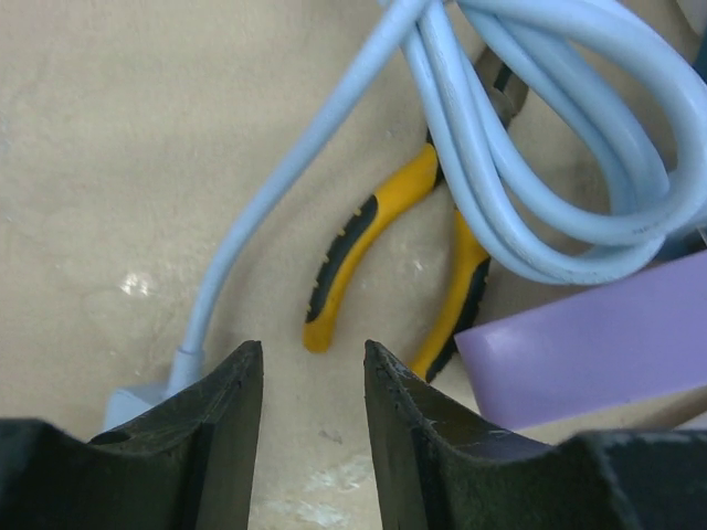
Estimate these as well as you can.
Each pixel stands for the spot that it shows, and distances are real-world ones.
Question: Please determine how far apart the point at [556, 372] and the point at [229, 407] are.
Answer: Roughly 9.1 centimeters in a straight line.

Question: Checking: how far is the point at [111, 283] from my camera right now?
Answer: I'd say 18.2 centimeters.

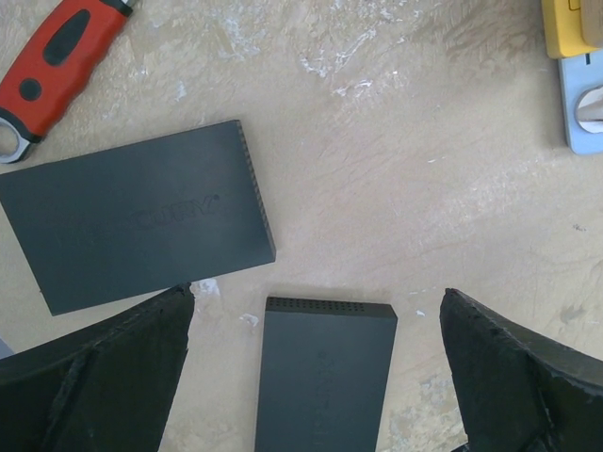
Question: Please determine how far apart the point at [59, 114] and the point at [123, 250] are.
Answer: Roughly 9.8 centimeters in a straight line.

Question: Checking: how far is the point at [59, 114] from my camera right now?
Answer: I'd say 28.0 centimeters.

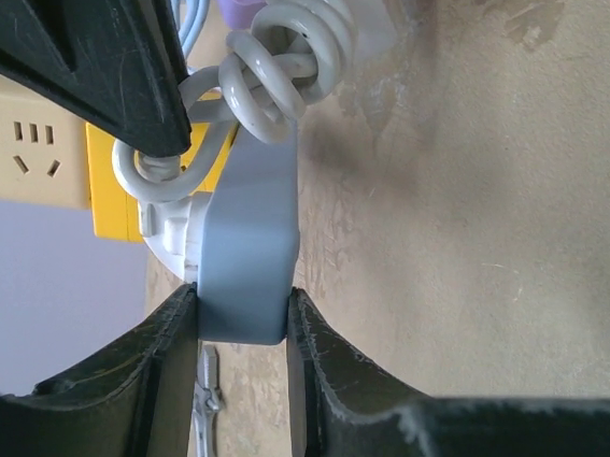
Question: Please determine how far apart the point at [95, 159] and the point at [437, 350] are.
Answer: Roughly 16.4 centimeters in a straight line.

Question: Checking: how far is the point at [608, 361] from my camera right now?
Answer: I'd say 14.8 centimeters.

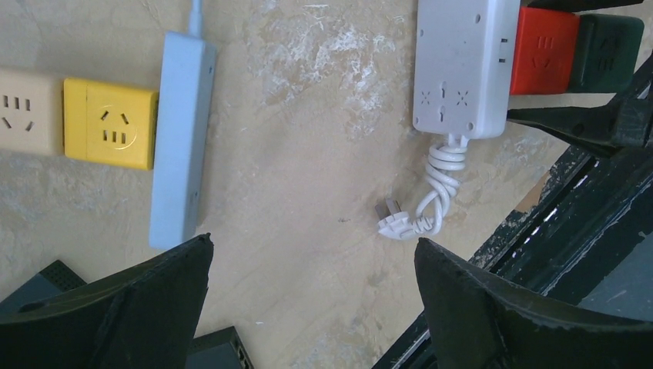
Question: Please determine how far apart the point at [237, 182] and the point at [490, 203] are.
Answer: Roughly 25.6 centimeters in a straight line.

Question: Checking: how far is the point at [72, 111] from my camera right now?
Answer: I'd say 23.0 centimeters.

